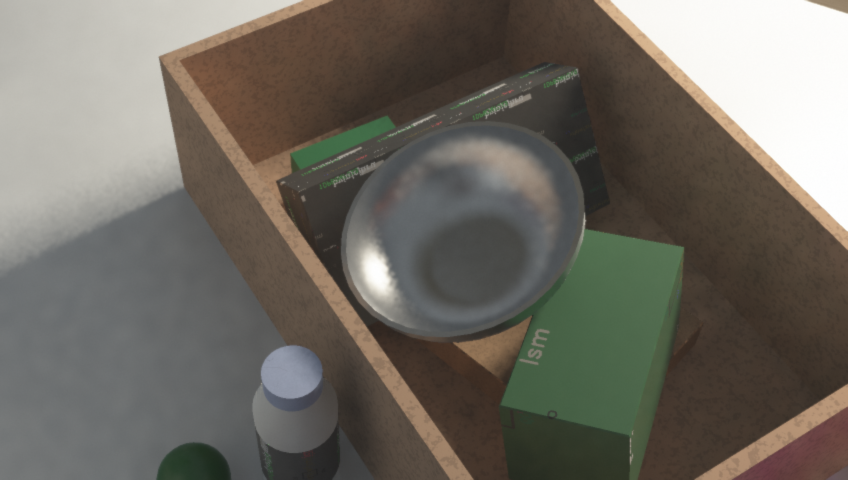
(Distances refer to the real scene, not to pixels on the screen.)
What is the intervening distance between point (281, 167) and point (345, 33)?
0.104m

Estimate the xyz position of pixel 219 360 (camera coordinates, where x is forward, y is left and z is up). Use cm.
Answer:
(71.7, 12.2, -7.2)

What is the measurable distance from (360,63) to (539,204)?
0.192m

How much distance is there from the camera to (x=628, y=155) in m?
0.782

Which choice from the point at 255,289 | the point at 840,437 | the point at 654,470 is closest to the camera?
the point at 840,437

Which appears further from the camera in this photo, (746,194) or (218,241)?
(218,241)

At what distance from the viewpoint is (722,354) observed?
2.390 ft

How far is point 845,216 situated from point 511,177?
10.44 inches

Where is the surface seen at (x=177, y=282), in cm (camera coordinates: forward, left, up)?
(74.9, 15.4, -2.7)

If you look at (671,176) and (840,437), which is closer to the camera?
(840,437)

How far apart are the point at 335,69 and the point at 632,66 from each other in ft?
0.627

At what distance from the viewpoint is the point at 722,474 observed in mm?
552

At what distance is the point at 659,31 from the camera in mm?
900

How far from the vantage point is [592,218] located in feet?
2.584

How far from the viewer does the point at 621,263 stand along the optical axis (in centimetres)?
63.8

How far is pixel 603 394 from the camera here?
587 millimetres

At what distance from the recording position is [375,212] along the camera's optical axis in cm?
67.5
